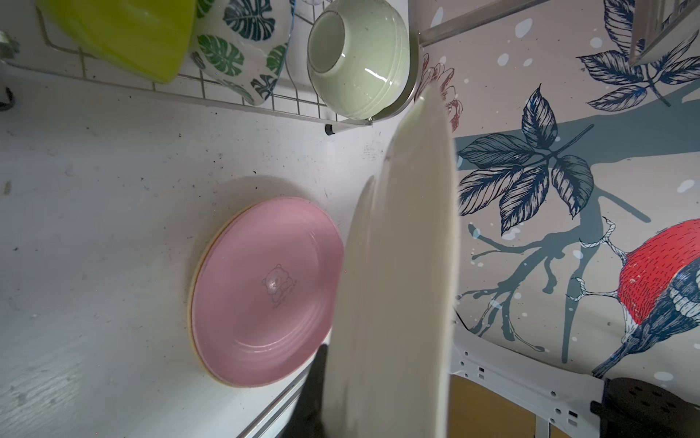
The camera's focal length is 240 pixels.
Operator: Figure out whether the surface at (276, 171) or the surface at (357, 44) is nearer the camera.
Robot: surface at (357, 44)
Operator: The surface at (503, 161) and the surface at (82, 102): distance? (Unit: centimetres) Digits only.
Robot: 73
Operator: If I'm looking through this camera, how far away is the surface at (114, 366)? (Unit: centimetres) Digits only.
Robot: 20
